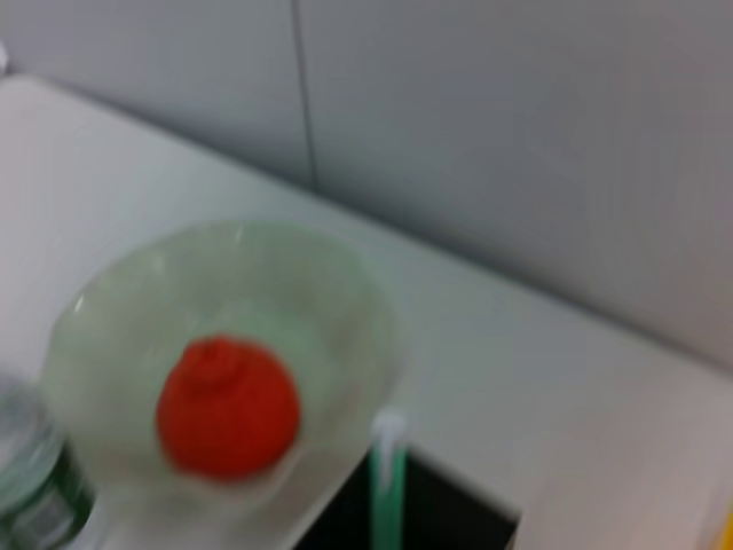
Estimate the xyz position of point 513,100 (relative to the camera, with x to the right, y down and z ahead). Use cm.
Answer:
(9.1, -11.5, 45.4)

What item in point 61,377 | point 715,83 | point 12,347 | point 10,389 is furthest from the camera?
point 12,347

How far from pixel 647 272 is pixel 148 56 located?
471 millimetres

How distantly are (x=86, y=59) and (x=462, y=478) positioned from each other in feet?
1.82

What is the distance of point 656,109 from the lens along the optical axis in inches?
15.96

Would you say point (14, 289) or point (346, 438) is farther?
point (14, 289)

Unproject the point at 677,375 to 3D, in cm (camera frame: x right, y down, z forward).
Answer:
(20.2, 6.6, 46.6)

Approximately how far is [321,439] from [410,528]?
6.10 inches

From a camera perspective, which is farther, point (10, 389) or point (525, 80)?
point (525, 80)

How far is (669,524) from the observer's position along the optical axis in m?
0.40

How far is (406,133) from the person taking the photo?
1.731ft

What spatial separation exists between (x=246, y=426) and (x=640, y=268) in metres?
0.29

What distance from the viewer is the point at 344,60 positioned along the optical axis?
518 mm

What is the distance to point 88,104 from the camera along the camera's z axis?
717 millimetres

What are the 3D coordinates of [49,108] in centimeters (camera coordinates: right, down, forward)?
(-33.2, -17.2, 71.7)

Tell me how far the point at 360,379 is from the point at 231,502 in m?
0.11

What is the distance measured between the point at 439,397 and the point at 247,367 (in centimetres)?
13.2

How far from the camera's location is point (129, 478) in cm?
42.7

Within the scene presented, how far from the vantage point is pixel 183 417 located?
0.40 metres

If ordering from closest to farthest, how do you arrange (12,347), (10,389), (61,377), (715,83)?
(10,389) < (715,83) < (61,377) < (12,347)

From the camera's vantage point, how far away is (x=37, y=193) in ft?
2.04

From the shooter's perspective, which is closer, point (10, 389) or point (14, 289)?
point (10, 389)

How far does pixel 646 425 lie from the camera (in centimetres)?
44.0
